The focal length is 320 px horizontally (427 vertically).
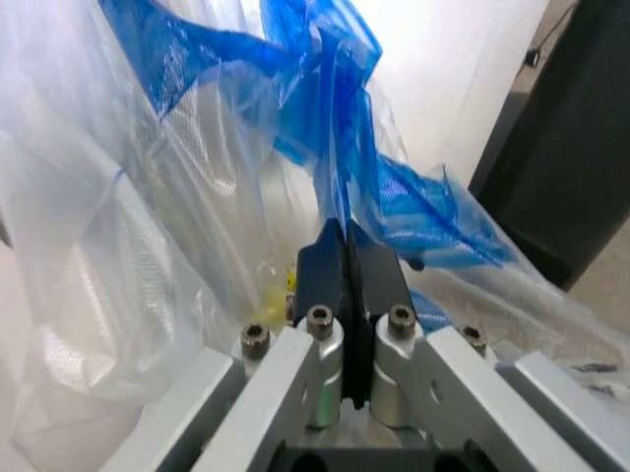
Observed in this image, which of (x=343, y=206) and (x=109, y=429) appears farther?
(x=109, y=429)

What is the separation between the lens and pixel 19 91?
0.467 ft

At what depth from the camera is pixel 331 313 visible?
8.9cm

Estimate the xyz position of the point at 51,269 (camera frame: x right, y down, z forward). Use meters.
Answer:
(-0.156, 0.014, 0.187)

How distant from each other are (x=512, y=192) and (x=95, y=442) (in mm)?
680

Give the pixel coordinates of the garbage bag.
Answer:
[167,227]

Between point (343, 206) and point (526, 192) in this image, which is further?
point (526, 192)

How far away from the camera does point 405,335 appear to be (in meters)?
0.09

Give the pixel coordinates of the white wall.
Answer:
(448, 70)

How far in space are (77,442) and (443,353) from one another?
0.27 metres

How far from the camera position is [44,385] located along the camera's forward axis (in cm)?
20.8

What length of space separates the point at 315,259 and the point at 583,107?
1.914ft

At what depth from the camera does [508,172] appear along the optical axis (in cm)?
60.4

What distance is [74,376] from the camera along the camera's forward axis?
208 mm

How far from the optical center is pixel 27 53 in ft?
0.45

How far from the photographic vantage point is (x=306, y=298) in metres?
0.10

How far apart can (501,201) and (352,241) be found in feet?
2.04

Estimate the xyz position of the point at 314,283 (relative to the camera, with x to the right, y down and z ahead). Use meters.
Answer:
(0.000, 0.011, 0.104)

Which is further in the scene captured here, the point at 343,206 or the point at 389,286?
the point at 343,206
